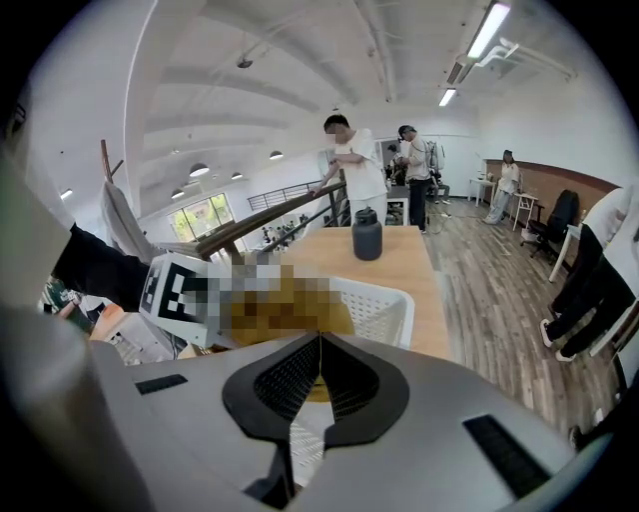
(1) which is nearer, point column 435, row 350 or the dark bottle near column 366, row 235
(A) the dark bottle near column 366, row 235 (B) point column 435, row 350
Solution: (B) point column 435, row 350
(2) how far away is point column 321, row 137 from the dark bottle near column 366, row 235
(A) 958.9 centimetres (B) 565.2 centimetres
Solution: (B) 565.2 centimetres
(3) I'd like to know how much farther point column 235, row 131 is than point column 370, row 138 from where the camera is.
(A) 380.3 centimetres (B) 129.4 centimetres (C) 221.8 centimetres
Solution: (C) 221.8 centimetres
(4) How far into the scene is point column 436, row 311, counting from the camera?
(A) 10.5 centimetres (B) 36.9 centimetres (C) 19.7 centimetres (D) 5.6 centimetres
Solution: (B) 36.9 centimetres
